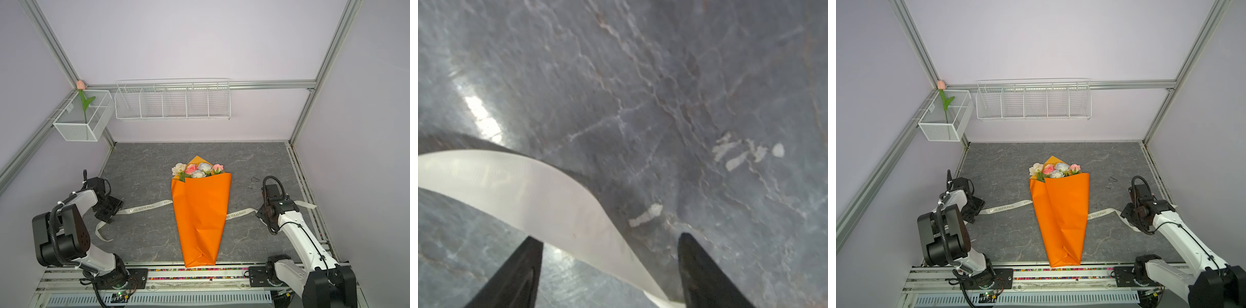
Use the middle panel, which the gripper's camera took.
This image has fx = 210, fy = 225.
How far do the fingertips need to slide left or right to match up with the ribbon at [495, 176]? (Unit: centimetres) 4.3 cm left
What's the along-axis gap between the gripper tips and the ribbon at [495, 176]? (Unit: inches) 0.3 in
